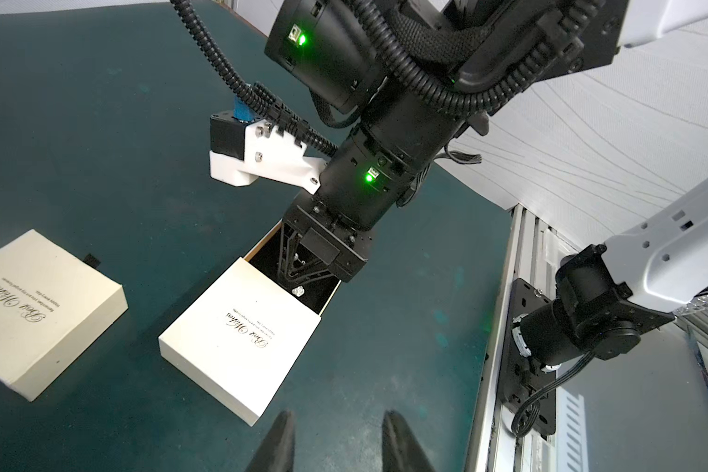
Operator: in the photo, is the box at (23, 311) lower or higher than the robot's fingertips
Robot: Higher
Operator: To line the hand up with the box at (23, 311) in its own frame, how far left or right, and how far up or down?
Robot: Left: 20.5 cm, then down: 3.5 cm
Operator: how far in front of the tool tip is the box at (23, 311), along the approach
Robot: Approximately 10.2 cm
